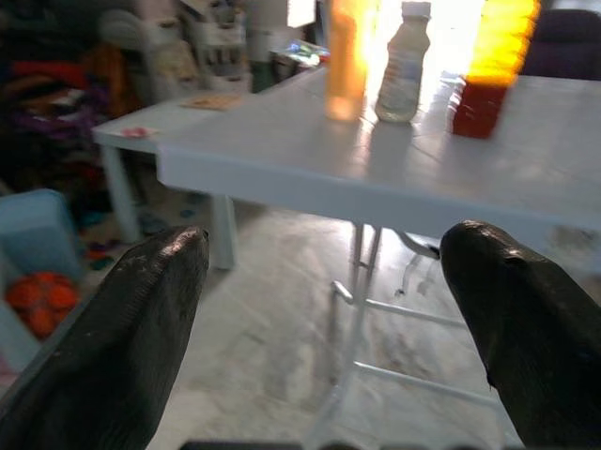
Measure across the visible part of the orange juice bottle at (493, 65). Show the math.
Actual size ≈ 5.0 cm
Opposite edges: (472, 60), (517, 72)
Apparent size = √((517 - 472)² + (72 - 60)²) = 47 px
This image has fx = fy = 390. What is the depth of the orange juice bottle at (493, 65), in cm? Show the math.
Distance = focal length · actual size / apparent size = 390 · 5.0 / 47 = 41.5 cm
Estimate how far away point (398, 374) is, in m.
0.87
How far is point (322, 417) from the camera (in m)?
0.88
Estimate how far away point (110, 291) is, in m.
0.07
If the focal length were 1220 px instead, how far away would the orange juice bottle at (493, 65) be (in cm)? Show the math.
Distance = focal length · actual size / apparent size = 1220 · 5.0 / 47 = 129.8 cm
